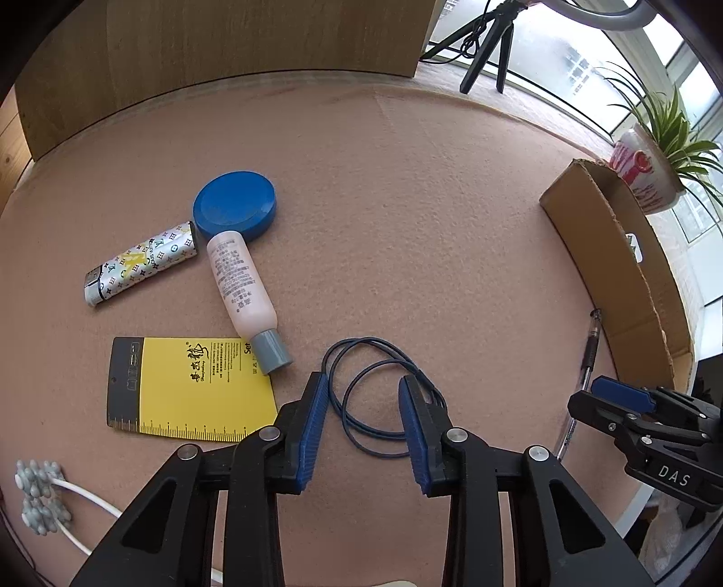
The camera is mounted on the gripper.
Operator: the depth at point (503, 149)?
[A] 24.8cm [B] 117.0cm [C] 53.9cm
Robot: A
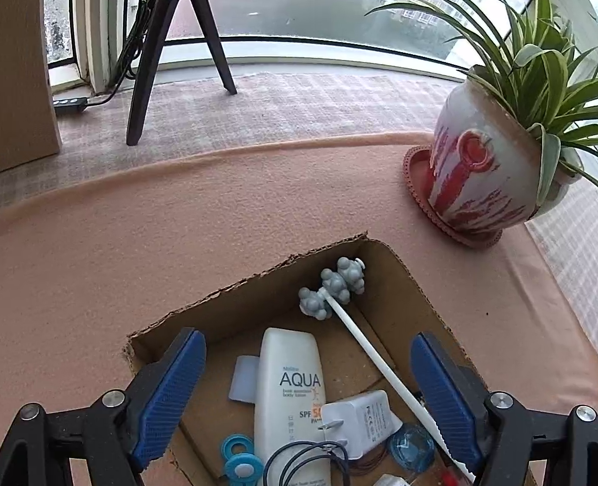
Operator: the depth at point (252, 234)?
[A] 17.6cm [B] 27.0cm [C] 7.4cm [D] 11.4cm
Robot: B
